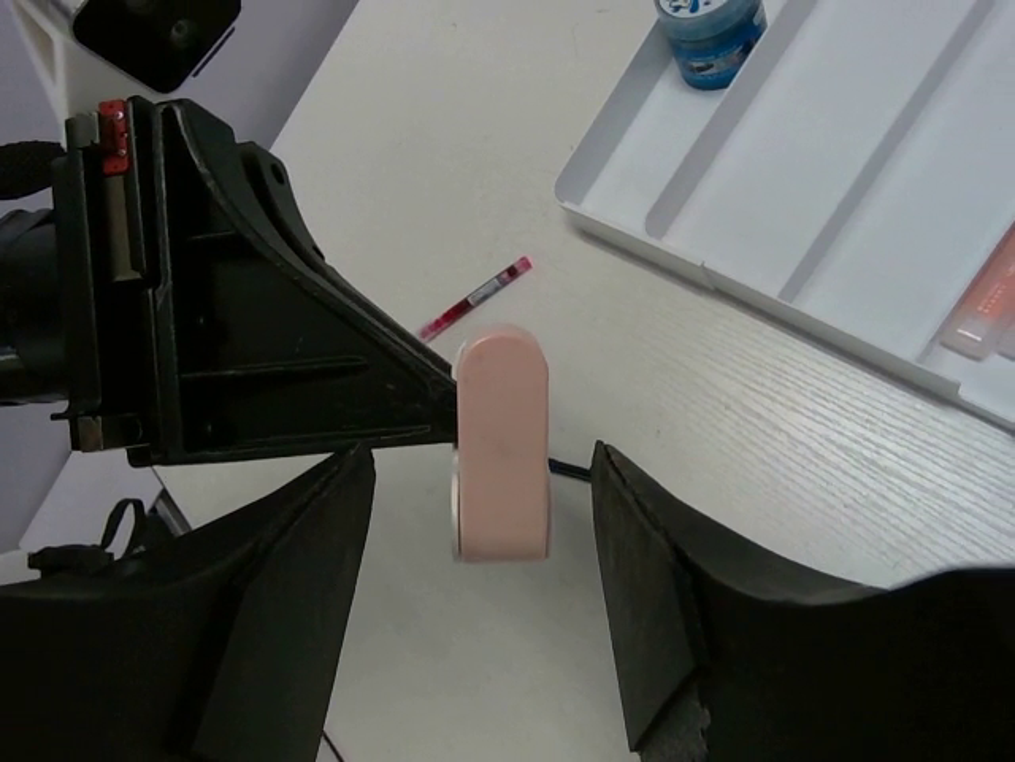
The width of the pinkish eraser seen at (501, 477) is 2.2 centimetres.
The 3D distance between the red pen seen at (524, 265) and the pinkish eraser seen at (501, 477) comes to 36.7 centimetres.
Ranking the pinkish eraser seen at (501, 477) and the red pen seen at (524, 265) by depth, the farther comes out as the red pen.
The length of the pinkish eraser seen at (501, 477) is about 5.8 centimetres.
